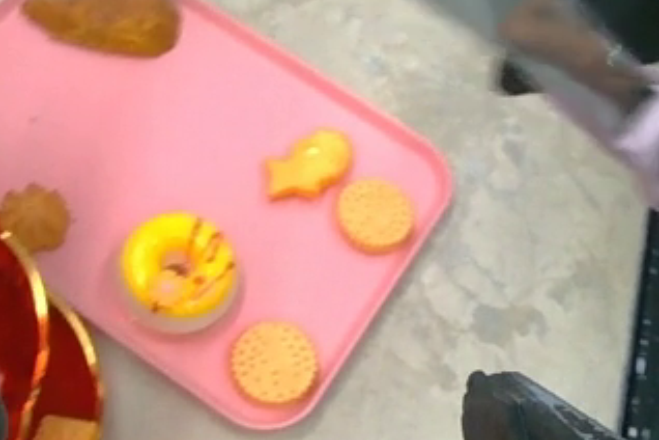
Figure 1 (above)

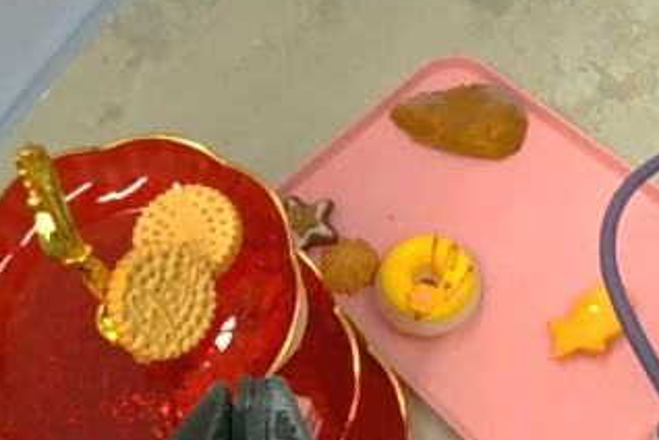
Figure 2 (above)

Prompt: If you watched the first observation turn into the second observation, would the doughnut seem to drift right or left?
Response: right

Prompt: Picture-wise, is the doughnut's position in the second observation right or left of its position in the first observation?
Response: right

